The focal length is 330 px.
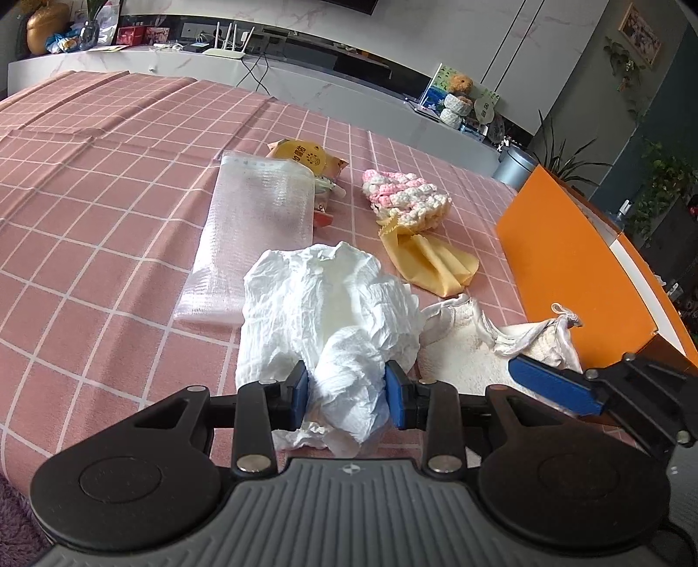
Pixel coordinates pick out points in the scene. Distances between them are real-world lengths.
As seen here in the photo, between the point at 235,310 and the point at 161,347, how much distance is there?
0.160 feet

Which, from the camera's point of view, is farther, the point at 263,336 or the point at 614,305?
the point at 614,305

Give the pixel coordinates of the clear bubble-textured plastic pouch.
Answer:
(258, 227)

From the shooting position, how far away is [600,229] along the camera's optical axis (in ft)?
1.255

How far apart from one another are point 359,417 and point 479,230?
0.348m

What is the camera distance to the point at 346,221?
29.7 cm

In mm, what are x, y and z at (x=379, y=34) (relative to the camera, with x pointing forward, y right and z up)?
(1222, 149, 1259)

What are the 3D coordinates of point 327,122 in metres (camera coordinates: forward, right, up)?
(0.487, -0.036, 0.280)

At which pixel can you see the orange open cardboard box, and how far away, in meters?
(563,271), 0.264 meters

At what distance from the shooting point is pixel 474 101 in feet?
4.580

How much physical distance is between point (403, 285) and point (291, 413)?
90 millimetres

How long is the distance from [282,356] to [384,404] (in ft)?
0.150

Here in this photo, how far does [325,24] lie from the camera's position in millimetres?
1185

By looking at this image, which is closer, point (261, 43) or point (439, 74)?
point (261, 43)

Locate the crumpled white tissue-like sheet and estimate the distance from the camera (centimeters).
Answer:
(323,305), 13.8 centimeters

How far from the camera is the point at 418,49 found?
1.273m

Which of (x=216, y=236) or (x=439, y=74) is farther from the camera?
(x=439, y=74)

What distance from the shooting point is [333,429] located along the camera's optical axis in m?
0.123

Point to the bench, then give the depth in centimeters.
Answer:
(87, 218), 18.9 centimeters

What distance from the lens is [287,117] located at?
17.67 inches

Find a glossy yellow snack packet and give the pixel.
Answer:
(306, 159)

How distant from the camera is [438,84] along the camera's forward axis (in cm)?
138.7
